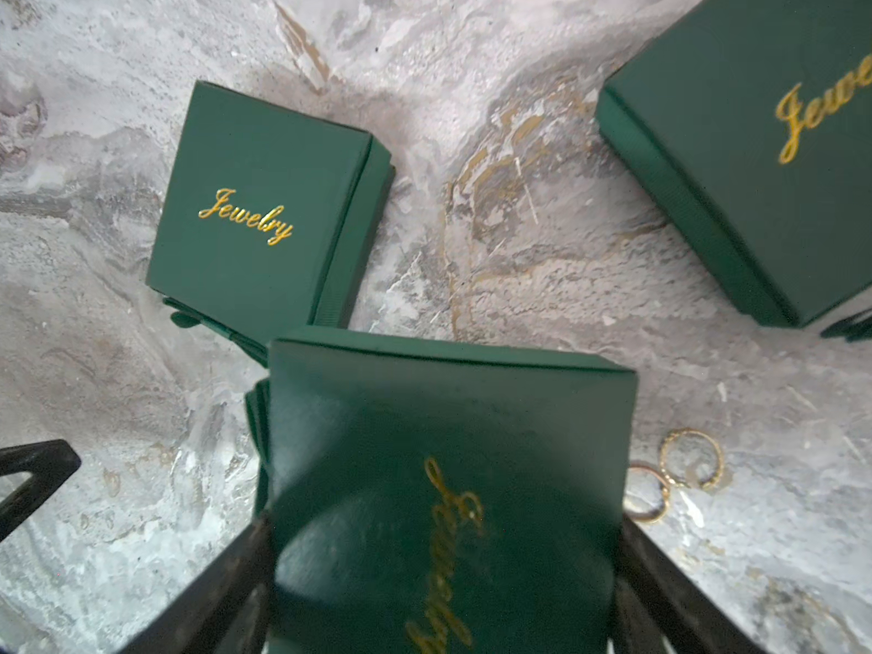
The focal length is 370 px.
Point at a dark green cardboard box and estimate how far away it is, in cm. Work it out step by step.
Pixel: (281, 180)
Opposite edges: (230, 338), (299, 113)
Size in the image = √((299 − 230)² + (338 − 113)²) = 235 px
Actual size ≈ 8.8 cm
Distance = focal length × actual size / size in the image = 370 × 8.8 / 235 = 13.9 cm
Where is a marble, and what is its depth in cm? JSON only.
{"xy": [837, 544], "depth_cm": 12.7}
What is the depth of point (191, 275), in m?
0.155
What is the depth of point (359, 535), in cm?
8.4
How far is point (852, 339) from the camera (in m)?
0.111
